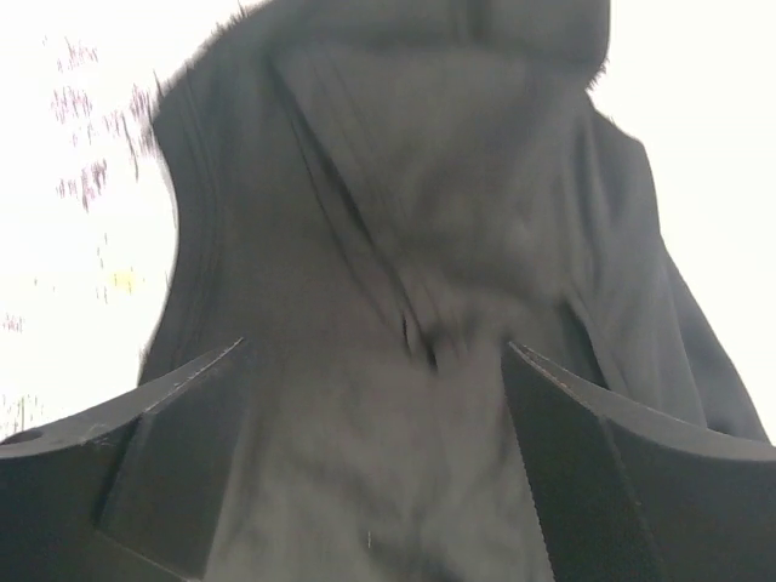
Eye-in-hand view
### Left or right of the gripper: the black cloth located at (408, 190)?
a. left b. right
b. right

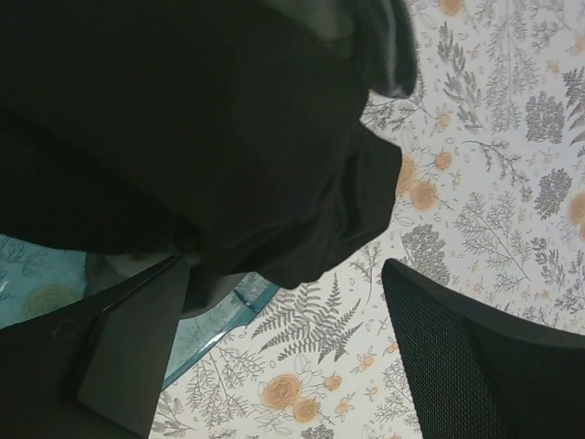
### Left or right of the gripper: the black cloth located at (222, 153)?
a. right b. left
b. left

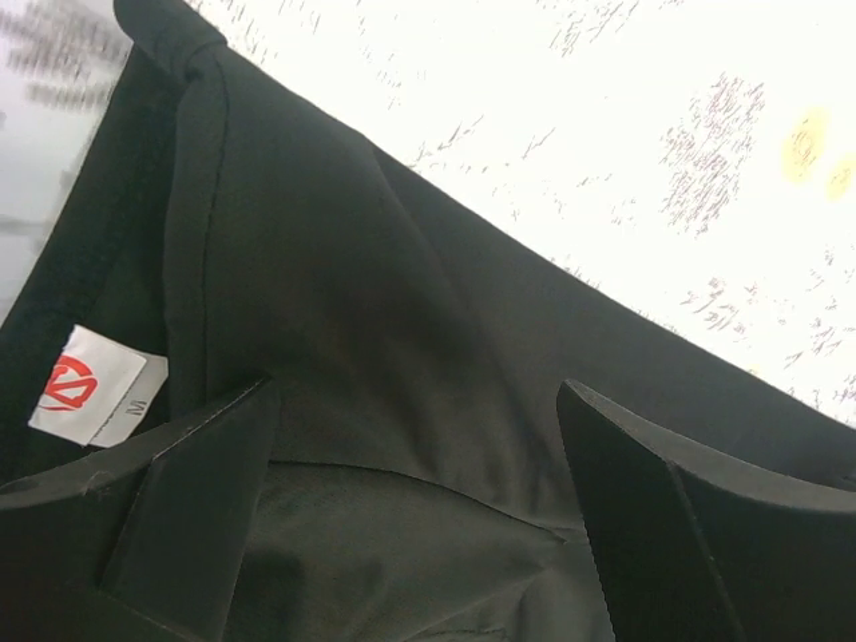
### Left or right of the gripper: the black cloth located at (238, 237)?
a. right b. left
b. left

